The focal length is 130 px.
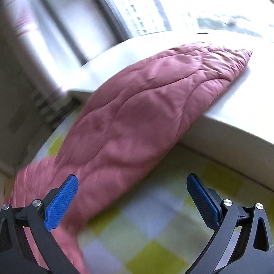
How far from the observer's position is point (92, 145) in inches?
5.49

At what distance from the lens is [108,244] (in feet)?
0.378

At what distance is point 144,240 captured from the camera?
4.24 inches

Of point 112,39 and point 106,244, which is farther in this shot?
point 112,39

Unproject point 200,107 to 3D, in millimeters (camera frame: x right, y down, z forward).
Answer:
(53, -25, 99)

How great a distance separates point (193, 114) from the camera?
10.0cm

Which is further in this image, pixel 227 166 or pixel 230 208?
pixel 227 166

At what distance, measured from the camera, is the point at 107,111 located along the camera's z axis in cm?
13.9

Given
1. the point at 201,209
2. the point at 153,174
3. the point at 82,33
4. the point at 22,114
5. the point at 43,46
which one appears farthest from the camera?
the point at 22,114

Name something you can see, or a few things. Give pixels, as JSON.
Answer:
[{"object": "white footboard", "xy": [247, 134]}]

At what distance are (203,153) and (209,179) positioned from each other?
34 millimetres

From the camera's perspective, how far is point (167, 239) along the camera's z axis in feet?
0.331

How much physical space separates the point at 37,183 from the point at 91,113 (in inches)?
7.29

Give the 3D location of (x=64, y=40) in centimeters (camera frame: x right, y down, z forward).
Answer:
(-27.7, -37.8, 34.8)

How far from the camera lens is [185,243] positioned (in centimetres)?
9.2

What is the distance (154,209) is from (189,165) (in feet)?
0.210

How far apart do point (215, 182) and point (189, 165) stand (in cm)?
3.8

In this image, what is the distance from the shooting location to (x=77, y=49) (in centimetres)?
40.7
